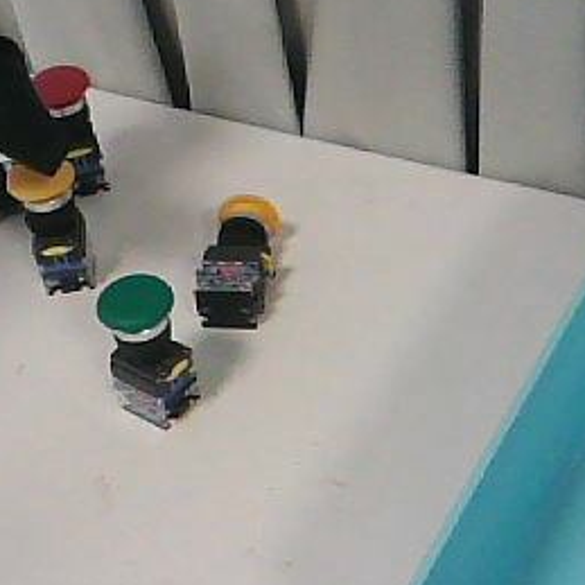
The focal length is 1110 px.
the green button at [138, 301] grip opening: 1.5 in.
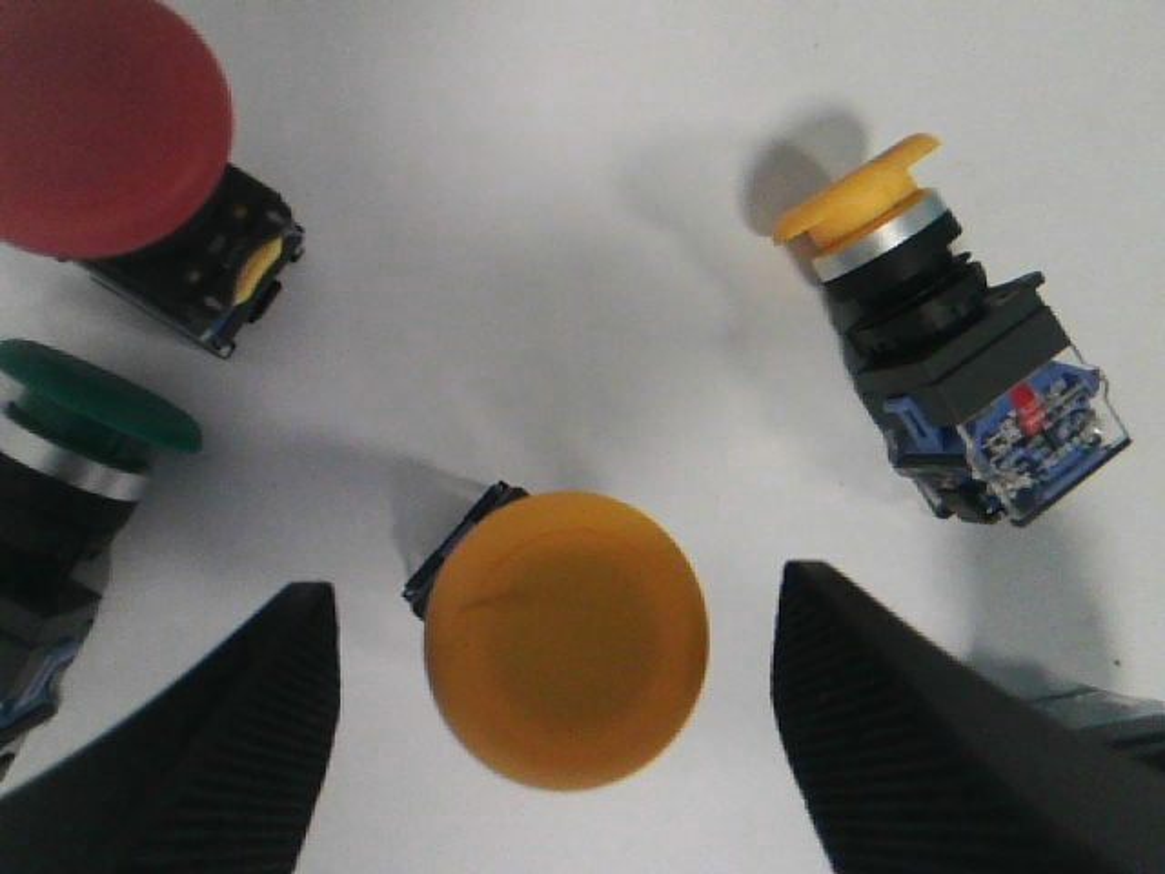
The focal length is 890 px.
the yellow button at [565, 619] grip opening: 1.5 in.
